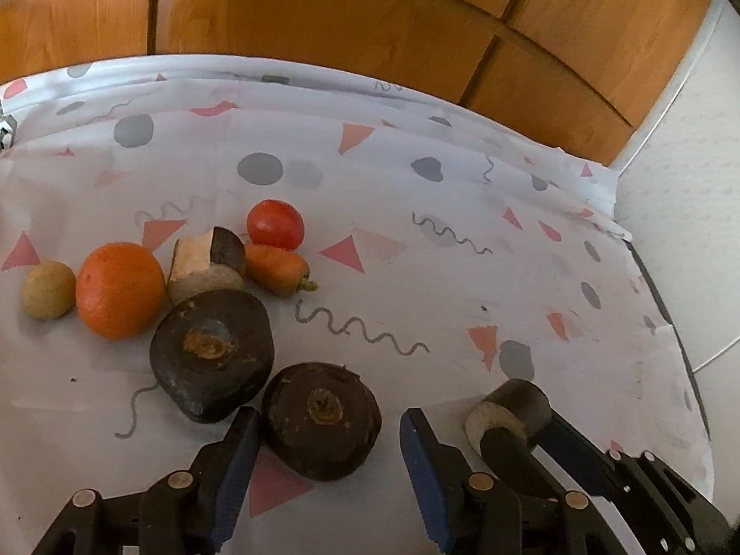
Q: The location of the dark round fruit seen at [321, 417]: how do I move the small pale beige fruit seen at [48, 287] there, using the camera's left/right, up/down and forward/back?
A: 4.6 inches to the right, 1.9 inches down, 0.2 inches forward
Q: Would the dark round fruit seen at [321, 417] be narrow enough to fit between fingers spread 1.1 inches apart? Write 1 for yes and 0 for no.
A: 0
